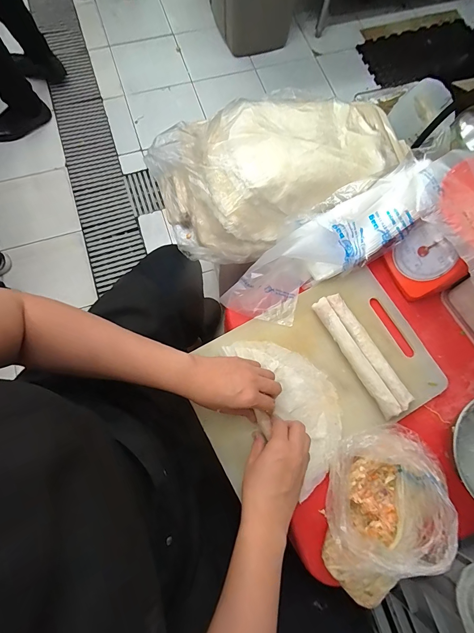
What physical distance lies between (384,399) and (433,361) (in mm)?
131

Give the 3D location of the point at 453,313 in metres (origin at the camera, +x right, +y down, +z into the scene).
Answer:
(0.412, -0.006, 0.611)

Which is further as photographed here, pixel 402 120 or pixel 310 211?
pixel 402 120

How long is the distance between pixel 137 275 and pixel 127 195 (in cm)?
85.9

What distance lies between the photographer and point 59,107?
1.40 meters

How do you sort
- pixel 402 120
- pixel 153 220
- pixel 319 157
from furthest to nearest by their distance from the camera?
pixel 153 220
pixel 402 120
pixel 319 157

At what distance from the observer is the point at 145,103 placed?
1.44 meters

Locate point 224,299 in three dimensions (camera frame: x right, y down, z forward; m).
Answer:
(-0.022, -0.028, 0.543)

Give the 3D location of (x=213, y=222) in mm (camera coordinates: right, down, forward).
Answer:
(-41, -168, 575)

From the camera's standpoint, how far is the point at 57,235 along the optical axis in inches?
48.42

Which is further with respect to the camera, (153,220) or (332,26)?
(332,26)

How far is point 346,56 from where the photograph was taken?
155.1cm

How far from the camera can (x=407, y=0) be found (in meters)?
1.66

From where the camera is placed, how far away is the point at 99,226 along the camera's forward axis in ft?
4.15

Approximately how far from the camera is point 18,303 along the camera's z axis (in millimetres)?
362

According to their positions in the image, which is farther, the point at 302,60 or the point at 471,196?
the point at 302,60

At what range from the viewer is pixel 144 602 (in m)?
0.22

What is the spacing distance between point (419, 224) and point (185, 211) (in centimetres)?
42.3

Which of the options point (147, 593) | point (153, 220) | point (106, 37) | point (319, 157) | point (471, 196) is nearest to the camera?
point (147, 593)

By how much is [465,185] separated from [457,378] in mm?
315

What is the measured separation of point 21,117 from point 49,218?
48.6cm

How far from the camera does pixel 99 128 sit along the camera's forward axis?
4.554ft

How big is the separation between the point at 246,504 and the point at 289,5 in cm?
182.7
